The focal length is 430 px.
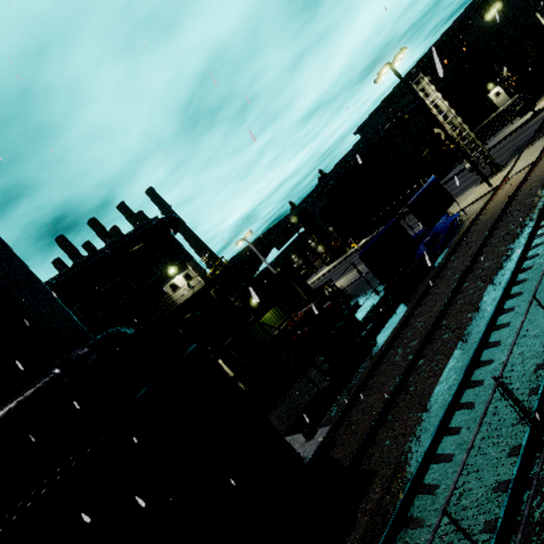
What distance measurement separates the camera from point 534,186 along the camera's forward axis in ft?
69.5

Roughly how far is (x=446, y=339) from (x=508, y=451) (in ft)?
20.2

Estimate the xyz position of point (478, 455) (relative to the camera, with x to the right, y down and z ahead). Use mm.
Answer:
(3789, 3419, 7615)

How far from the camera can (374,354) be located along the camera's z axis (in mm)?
17165

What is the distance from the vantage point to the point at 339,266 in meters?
60.8

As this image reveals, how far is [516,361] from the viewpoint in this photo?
946 centimetres

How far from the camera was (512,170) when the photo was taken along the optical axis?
91.2 feet

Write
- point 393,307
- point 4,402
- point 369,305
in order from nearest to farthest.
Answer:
point 4,402
point 393,307
point 369,305

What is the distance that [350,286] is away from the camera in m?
37.2

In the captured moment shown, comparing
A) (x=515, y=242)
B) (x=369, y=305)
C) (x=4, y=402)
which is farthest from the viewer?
(x=369, y=305)

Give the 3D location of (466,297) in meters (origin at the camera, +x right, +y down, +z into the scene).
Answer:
(6.65, 1.02, 14.98)

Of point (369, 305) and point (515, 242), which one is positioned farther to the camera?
point (369, 305)

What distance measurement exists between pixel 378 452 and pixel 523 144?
32906 millimetres

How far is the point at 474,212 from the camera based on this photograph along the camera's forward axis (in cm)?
2652

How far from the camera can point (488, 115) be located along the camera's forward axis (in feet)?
204

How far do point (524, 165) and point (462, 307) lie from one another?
1636 cm

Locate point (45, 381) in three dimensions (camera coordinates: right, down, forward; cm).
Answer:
(-567, 280, 1014)

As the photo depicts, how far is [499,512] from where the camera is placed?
20.3 ft

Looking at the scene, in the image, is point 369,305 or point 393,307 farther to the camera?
point 369,305

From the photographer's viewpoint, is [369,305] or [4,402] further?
[369,305]

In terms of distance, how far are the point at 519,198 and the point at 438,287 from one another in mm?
6622

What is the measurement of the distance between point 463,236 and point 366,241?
38285mm

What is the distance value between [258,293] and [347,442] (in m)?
15.8
